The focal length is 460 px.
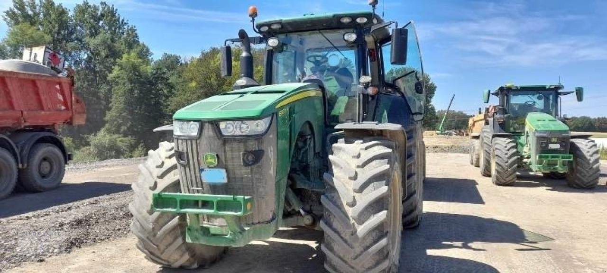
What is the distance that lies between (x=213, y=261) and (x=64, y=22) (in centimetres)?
5209

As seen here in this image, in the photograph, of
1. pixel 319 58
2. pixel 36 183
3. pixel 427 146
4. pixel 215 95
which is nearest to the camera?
pixel 215 95

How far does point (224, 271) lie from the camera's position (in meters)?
4.56

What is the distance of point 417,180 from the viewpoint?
6316 mm

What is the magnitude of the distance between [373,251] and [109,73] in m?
49.2

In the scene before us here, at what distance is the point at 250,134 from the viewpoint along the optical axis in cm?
368

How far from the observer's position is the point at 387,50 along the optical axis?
588 cm

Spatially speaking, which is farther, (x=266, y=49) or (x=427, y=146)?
(x=427, y=146)

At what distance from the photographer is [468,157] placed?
2091 centimetres

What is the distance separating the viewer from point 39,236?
5.91 m

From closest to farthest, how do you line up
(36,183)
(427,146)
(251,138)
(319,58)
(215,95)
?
(251,138) → (215,95) → (319,58) → (36,183) → (427,146)

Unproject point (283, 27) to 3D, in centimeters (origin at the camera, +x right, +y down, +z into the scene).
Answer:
(-24, -133, 564)

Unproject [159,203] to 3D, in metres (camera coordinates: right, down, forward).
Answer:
(-1.18, 0.55, 3.79)

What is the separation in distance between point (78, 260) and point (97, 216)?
83.1 inches

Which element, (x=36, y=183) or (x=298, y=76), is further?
(x=36, y=183)

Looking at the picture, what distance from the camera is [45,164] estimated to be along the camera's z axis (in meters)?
10.8

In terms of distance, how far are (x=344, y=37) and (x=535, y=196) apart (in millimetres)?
6659

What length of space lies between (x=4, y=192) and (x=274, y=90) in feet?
26.4

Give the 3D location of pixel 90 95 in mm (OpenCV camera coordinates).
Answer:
(-20976, -4092, 45656)

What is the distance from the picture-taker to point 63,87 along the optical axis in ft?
38.0

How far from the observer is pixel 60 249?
5.41 metres

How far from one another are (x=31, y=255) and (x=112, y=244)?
2.83ft

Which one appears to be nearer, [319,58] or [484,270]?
[484,270]
